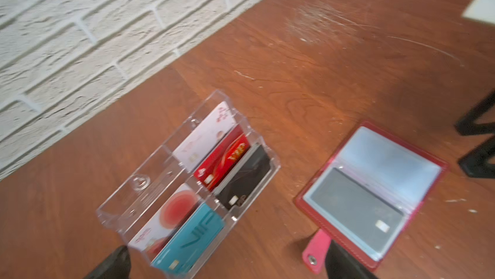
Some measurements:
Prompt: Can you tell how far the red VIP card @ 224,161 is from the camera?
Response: Approx. 26.8cm.

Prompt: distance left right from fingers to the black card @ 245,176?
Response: 2.4cm right.

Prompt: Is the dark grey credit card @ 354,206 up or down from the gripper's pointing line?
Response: Down.

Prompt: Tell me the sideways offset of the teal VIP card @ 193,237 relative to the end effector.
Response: 4.2cm left.

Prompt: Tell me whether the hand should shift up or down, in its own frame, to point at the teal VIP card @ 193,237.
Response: Down.

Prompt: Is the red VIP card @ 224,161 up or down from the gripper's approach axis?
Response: Down.

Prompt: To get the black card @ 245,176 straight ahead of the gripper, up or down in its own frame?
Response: Down.

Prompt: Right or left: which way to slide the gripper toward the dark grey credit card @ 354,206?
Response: Right.

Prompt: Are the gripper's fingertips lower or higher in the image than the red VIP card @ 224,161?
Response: Lower.

